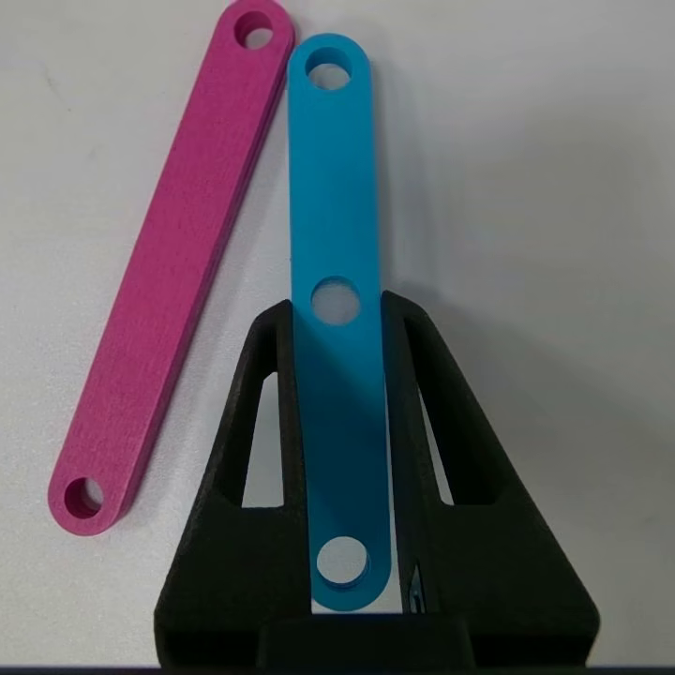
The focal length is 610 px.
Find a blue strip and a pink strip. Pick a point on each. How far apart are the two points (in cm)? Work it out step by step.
Blue strip: at (335, 187), depth ≈ 12.8 cm
Pink strip: at (172, 272), depth ≈ 13.7 cm
Offset across the image ≈ 4.0 cm
Depth offset = 13.7 − 12.8 = 0.9 cm
Total distance = √(offset across the image² + depth offset²) = √(4.0² + 0.9²) = 4.1 cm
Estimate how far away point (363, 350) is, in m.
0.12
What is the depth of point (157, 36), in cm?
14.8
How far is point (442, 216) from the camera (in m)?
0.14
